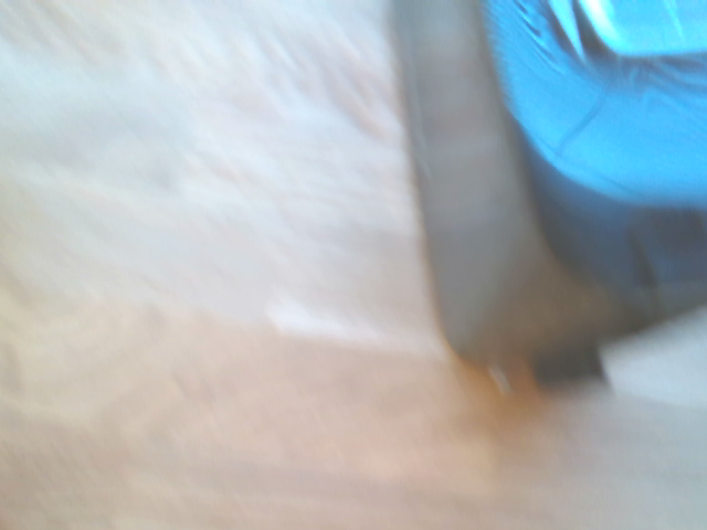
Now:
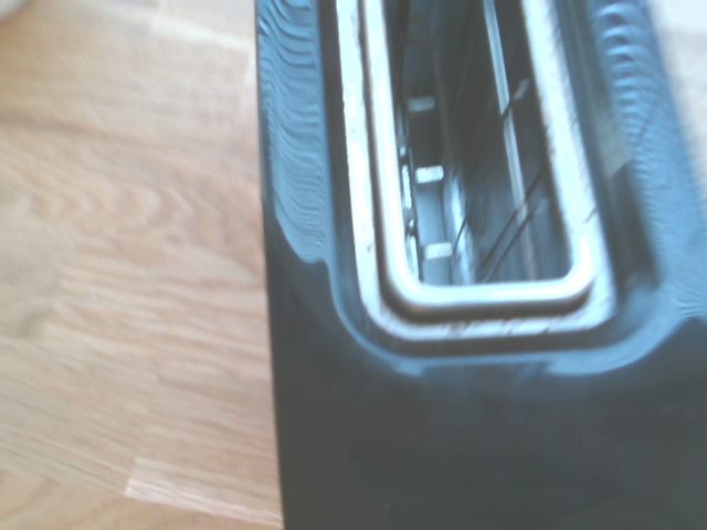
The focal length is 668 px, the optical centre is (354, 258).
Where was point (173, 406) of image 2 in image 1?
[307, 248]
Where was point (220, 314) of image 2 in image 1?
[339, 167]
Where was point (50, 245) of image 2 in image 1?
[176, 112]
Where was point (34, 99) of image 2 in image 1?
out of view
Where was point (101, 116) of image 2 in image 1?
out of view
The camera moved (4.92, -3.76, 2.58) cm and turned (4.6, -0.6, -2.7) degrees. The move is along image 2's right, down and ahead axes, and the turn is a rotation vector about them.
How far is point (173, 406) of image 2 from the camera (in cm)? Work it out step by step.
Match in image 1: (307, 248)
Lens distortion: small
Corrected for the turn = (307, 248) rotated by (-4.6, 0.6, 2.7) degrees = (313, 300)
Disparity in x = 313 - 173 = 140 px
Pixels from centre = 313 - 354 = -41 px
Depth = (focal length * move right - pixels from centre * move ahead) / disparity = (668 * 4.92 - (-41) * 2.58) / 140 = (3286.56 - (-105.78)) / 140 = 3392.34 / 140 = 24.2 cm
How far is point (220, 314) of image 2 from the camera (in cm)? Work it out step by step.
Match in image 1: (339, 167)
Lens distortion: small
Corrected for the turn = (339, 167) rotated by (-4.6, 0.6, 2.7) degrees = (349, 221)
Disparity in x = 349 - 220 = 129 px
Pixels from centre = 349 - 354 = -5 px
Depth = (focal length * move right - pixels from centre * move ahead) / disparity = (668 * 4.92 - (-5) * 2.58) / 129 = (3286.56 - (-12.9)) / 129 = 3299.46 / 129 = 25.6 cm
